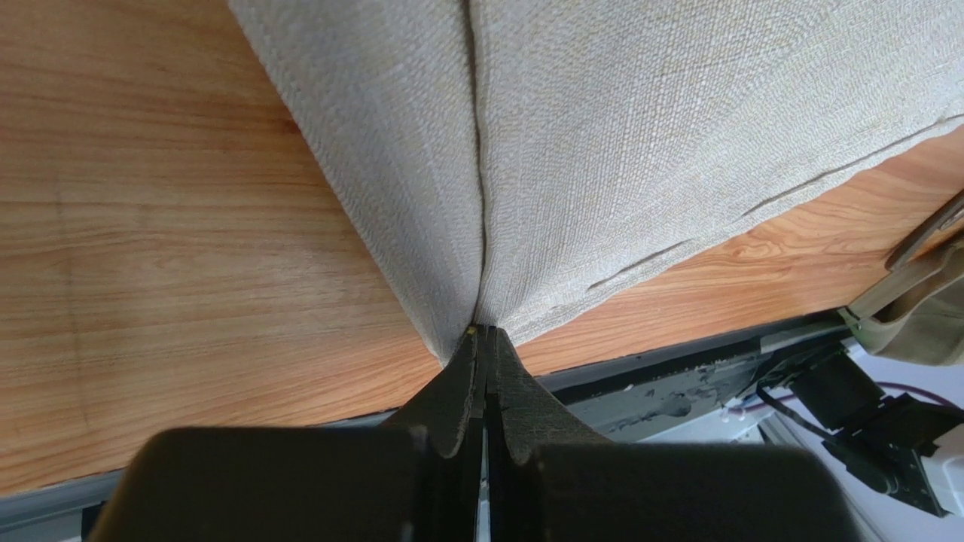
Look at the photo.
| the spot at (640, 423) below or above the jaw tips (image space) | below |
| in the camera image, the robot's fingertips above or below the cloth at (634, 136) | below |
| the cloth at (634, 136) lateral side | right |
